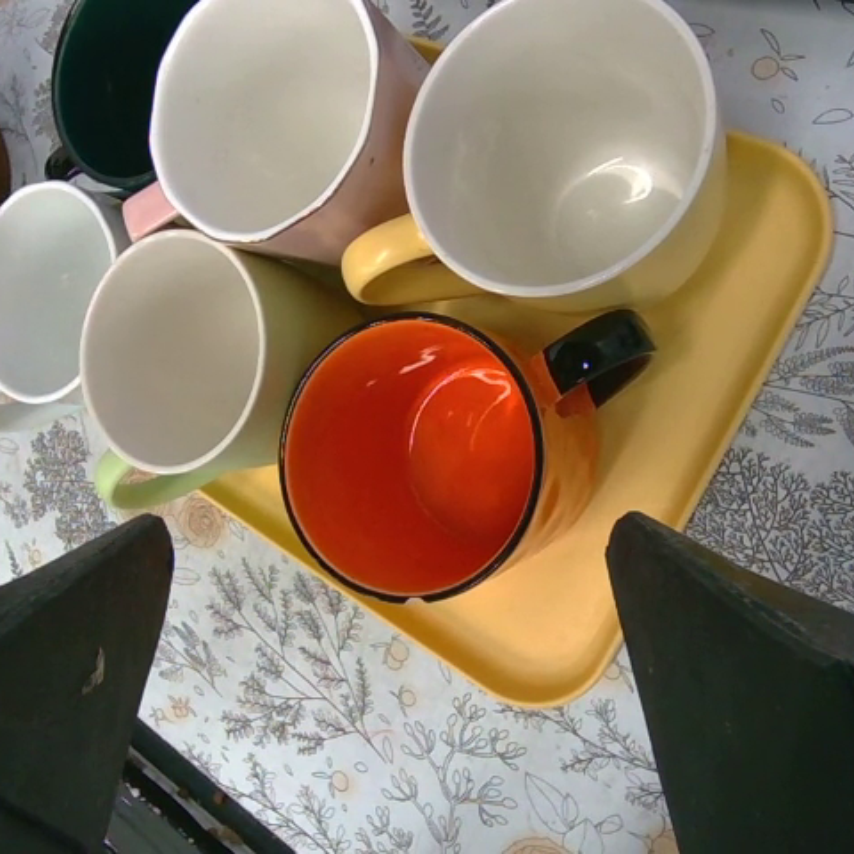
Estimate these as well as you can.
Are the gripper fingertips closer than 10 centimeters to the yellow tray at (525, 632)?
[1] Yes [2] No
2
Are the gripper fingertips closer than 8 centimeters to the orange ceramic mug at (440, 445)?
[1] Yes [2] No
2
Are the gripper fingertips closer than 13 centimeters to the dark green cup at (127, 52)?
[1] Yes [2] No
2
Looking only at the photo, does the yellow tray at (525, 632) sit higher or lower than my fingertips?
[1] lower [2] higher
1
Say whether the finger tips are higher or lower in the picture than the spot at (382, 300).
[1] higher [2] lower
2
